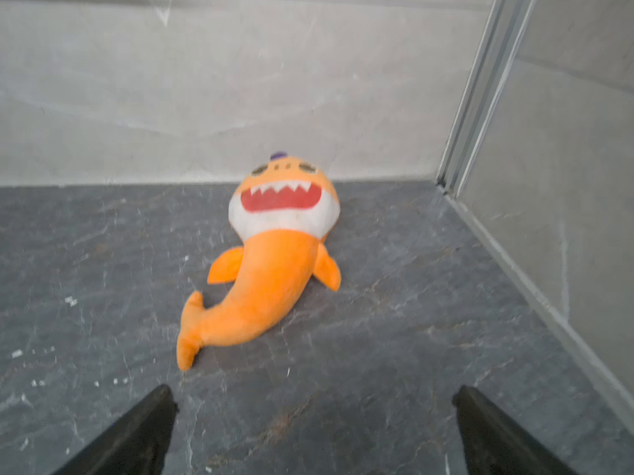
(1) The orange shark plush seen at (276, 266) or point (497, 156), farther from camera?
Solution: point (497, 156)
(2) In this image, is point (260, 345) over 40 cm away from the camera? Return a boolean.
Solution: false
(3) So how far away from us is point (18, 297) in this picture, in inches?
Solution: 10.9 in
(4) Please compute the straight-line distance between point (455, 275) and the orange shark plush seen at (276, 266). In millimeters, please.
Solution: 207 mm
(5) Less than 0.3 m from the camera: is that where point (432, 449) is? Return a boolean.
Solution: true
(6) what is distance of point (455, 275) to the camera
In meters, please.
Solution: 0.324 m
